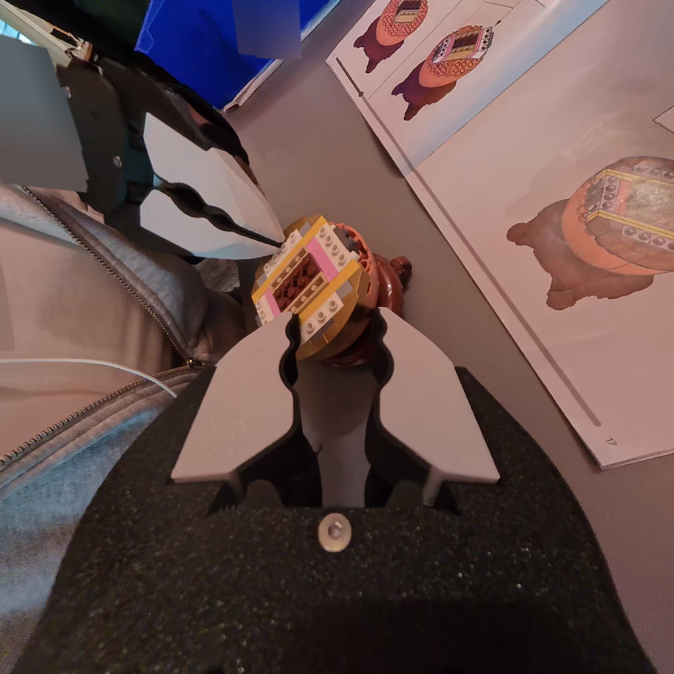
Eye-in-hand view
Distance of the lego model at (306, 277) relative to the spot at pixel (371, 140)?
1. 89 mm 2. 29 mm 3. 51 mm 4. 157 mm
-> 4
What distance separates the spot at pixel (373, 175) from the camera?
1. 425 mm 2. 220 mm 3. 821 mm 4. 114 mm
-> 2
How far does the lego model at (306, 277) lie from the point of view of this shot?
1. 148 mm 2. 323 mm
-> 1
